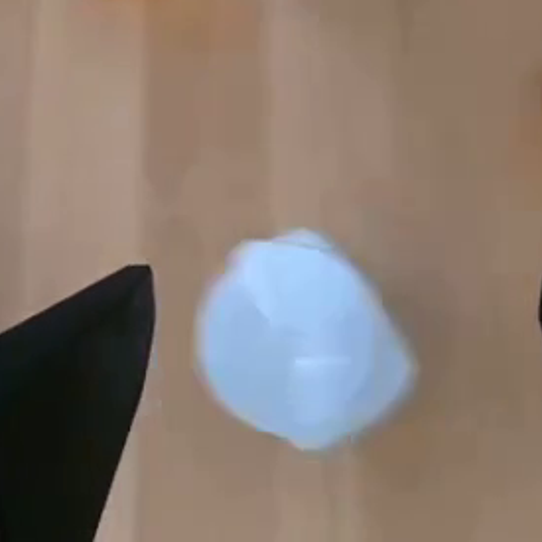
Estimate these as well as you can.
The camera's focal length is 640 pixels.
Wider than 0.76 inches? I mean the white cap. yes
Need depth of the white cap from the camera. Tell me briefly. 5.0 inches or so.
